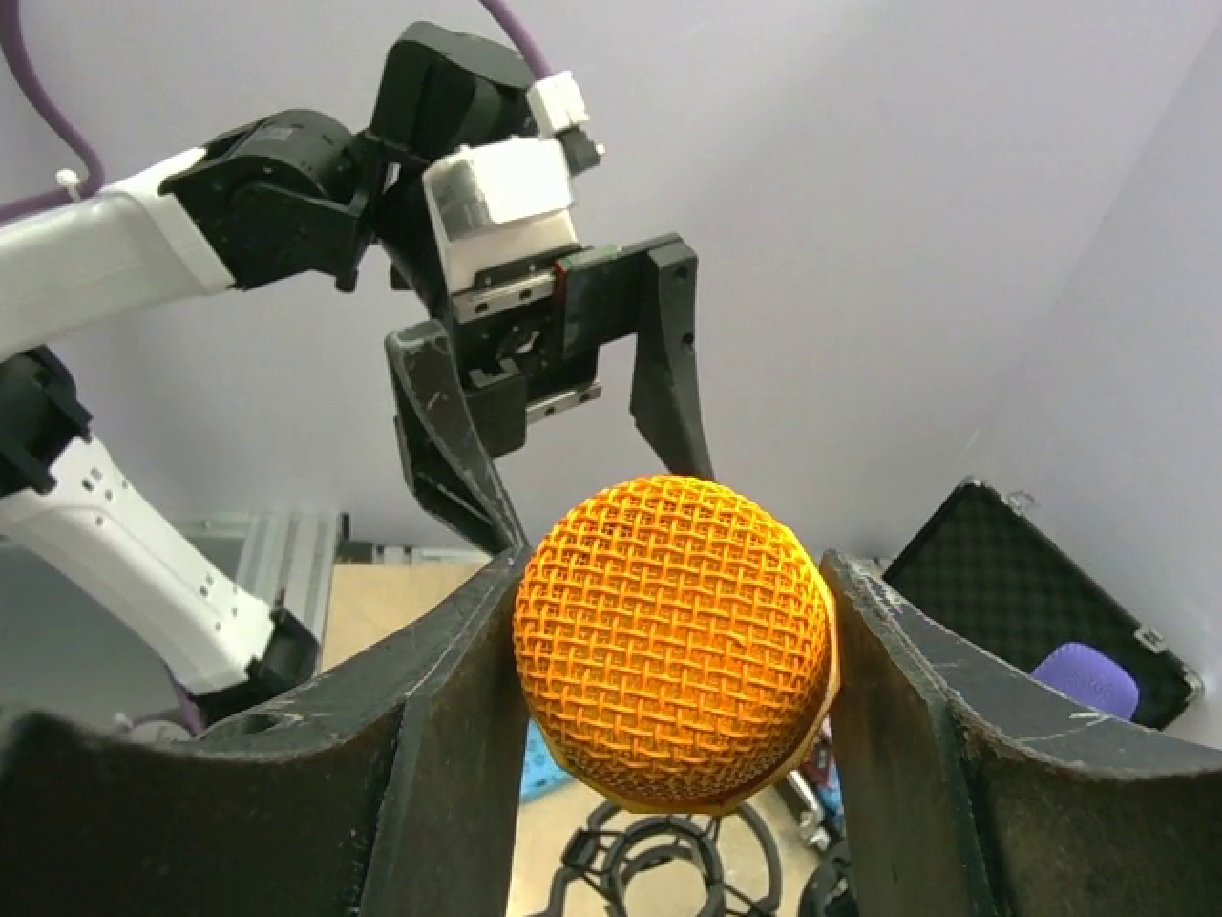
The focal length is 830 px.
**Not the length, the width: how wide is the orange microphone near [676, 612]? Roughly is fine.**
approximately 4 cm

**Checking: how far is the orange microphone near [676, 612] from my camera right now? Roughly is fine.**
approximately 11 cm

